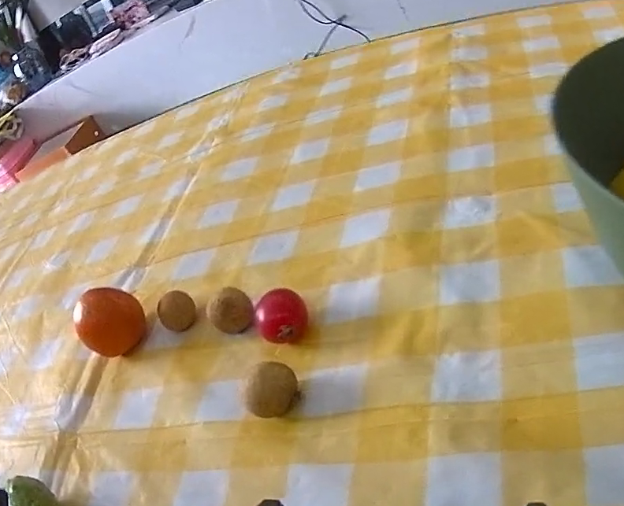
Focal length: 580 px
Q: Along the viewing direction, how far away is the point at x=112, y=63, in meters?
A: 1.951m
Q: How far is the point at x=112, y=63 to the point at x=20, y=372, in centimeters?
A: 178.4cm
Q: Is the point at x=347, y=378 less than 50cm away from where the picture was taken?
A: yes
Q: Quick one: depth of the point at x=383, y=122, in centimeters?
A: 45.1cm
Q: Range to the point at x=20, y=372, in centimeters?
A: 41.9cm
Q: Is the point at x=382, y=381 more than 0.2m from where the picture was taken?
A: yes
